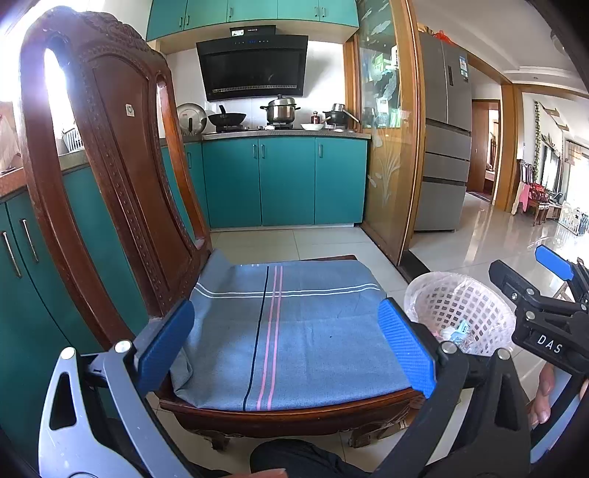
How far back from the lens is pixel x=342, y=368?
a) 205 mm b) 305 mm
b)
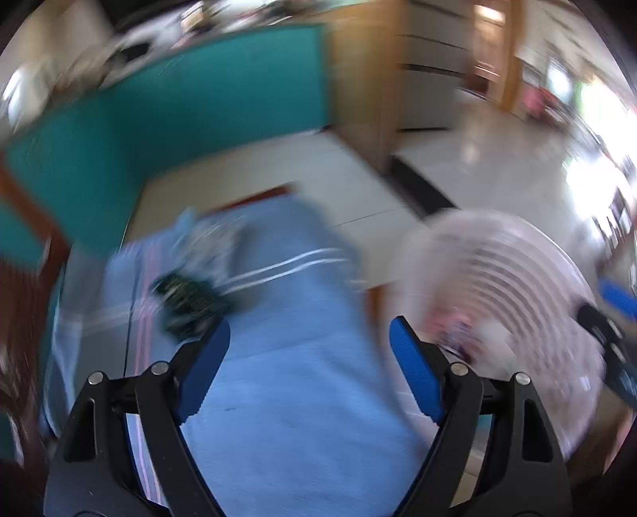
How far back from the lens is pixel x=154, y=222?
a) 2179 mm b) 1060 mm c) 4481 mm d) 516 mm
b)
